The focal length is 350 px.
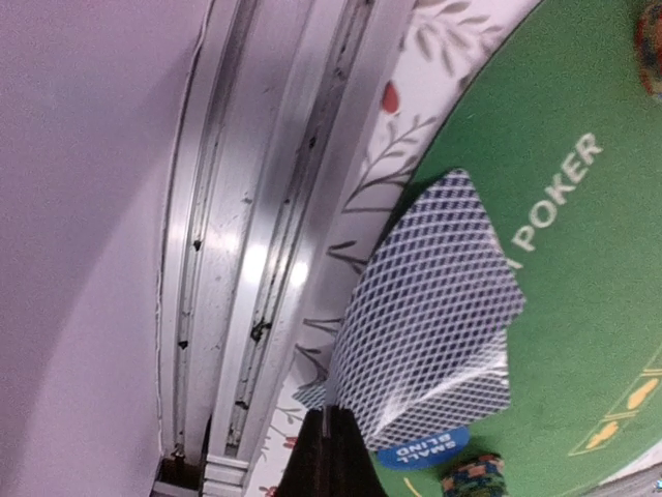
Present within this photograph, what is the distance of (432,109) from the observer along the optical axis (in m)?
0.090

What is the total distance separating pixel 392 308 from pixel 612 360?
0.495 ft

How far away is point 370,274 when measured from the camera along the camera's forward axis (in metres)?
0.107

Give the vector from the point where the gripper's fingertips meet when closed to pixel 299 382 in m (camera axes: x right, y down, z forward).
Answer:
(-0.012, 0.004, 0.040)

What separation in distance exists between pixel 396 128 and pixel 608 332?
15.0 cm

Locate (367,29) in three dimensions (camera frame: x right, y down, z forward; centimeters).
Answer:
(1.2, -6.6, 9.5)

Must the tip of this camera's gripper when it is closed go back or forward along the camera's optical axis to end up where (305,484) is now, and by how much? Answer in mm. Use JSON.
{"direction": "back", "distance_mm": 36}

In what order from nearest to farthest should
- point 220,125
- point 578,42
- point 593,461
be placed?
1. point 578,42
2. point 220,125
3. point 593,461

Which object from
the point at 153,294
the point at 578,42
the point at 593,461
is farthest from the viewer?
the point at 593,461

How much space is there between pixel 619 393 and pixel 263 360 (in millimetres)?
229

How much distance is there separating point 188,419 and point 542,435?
24.2 centimetres

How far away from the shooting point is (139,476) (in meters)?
0.188

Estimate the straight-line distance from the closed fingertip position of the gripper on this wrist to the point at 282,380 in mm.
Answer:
45

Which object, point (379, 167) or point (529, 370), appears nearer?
point (379, 167)

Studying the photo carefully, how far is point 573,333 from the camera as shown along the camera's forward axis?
131 mm

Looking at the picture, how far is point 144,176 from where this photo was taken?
0.120 m

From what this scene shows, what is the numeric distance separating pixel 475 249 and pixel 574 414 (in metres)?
0.162

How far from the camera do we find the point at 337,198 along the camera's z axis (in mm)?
104

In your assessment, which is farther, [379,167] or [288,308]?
[288,308]

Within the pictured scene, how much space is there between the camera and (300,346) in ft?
0.412

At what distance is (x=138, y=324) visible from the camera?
0.500 feet

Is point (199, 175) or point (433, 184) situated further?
point (199, 175)

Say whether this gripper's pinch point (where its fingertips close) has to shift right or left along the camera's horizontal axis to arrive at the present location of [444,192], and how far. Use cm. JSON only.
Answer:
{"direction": "right", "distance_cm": 3.4}

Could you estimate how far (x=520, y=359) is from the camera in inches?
5.30

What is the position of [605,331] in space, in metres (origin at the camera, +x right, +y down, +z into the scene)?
(0.138, 0.044, 0.134)

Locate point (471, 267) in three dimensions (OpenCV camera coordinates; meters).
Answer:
(0.047, 0.008, 0.109)

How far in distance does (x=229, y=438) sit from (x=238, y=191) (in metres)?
0.146
